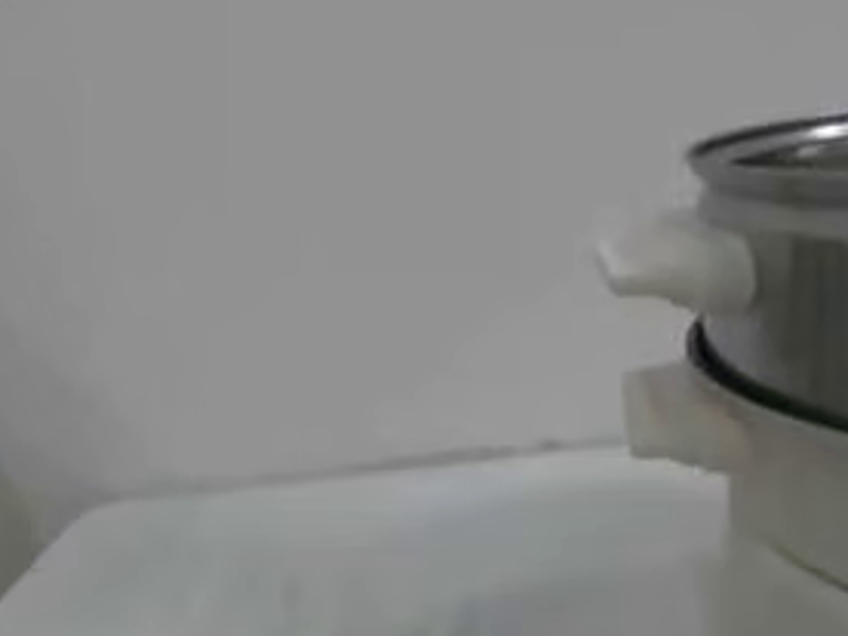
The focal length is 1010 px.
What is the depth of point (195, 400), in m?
0.69
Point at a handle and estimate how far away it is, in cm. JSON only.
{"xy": [668, 259], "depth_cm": 32.2}
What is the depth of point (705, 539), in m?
0.56
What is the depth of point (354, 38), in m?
0.61
